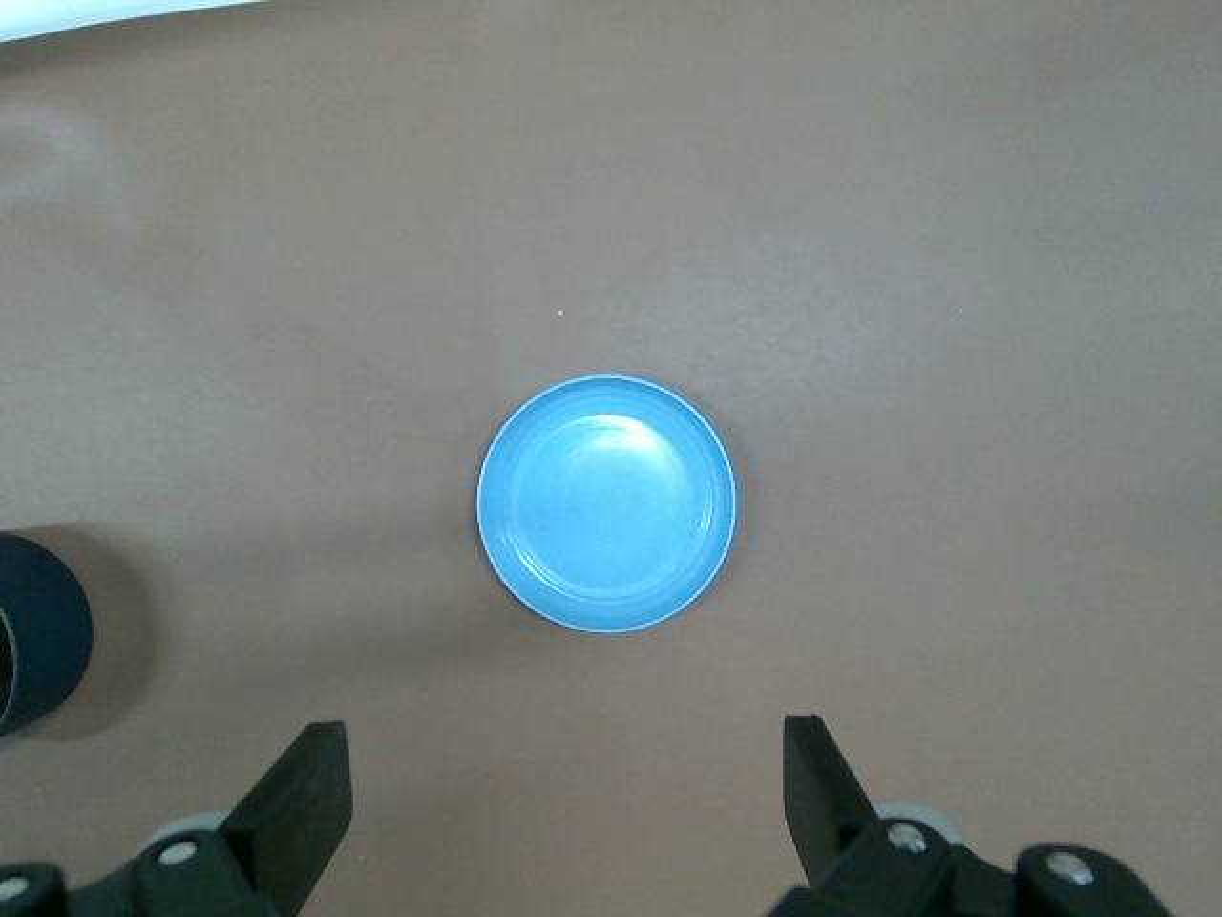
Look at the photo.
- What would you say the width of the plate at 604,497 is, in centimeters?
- Roughly 19.8cm
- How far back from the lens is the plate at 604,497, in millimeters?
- Roughly 581mm
